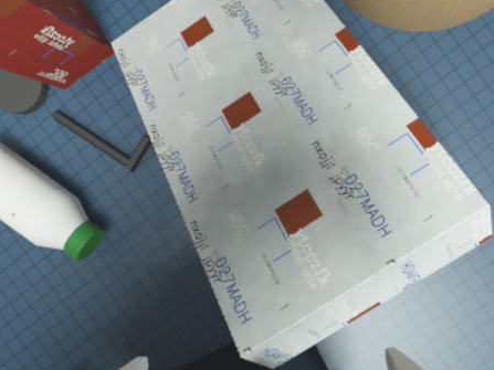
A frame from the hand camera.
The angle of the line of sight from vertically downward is 10 degrees.
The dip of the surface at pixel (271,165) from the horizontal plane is 32 degrees.
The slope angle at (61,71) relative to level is 90 degrees.
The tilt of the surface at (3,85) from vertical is 90 degrees.
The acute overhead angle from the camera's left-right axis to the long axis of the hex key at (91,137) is 33 degrees.
